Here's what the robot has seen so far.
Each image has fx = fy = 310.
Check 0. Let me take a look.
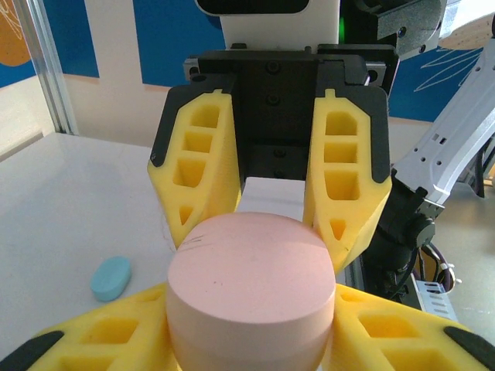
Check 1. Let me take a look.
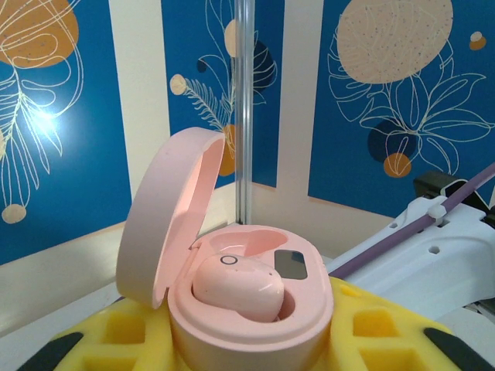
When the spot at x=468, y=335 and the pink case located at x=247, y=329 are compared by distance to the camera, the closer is the pink case located at x=247, y=329.
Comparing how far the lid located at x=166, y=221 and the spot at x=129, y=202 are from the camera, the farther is the spot at x=129, y=202.
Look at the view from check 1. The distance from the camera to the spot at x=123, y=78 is 65 centimetres.
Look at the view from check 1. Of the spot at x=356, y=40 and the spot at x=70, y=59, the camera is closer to the spot at x=70, y=59.
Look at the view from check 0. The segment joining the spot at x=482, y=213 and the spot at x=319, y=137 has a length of 68 centimetres.
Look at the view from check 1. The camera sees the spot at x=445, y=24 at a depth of 61 centimetres.
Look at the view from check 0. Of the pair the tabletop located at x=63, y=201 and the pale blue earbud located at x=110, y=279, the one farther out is the tabletop.
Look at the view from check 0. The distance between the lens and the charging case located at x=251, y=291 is 6 centimetres.
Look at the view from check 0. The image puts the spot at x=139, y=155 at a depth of 69 centimetres.
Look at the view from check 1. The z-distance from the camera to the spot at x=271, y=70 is 88 centimetres.
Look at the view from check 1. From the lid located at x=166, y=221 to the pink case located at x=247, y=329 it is 3 centimetres.
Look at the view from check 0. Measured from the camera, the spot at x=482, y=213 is 61 centimetres away.
